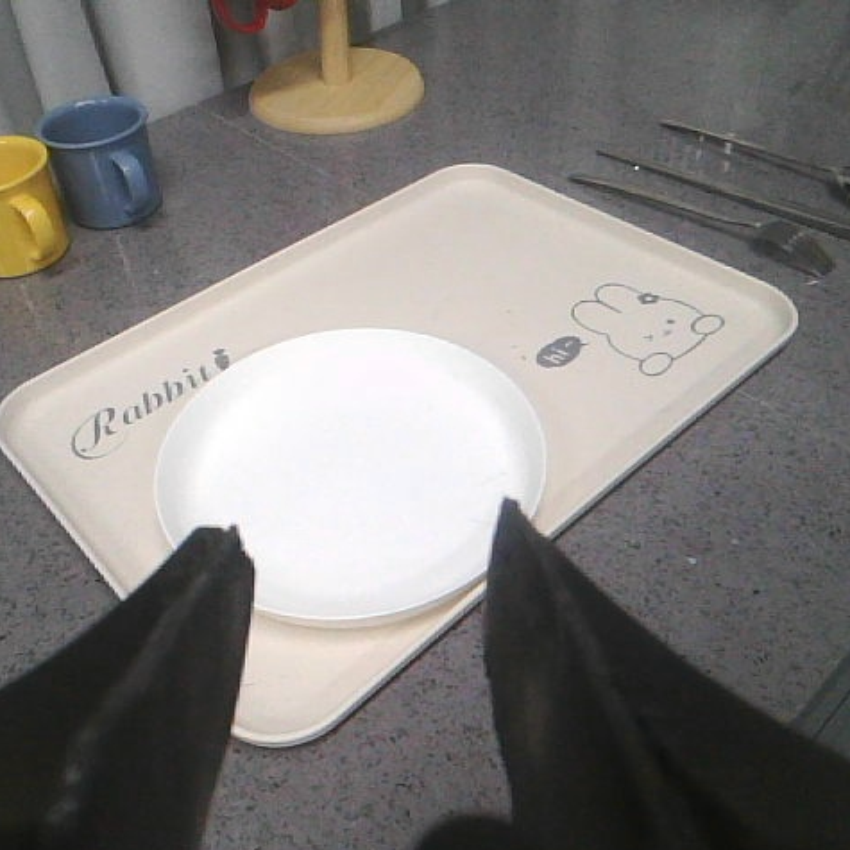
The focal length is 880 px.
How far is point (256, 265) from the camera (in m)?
0.549
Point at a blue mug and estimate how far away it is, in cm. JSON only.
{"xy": [93, 138], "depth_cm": 62.1}
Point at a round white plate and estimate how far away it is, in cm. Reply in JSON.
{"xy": [360, 451], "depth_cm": 43.3}
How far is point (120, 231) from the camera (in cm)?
61.7
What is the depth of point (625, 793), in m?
0.075
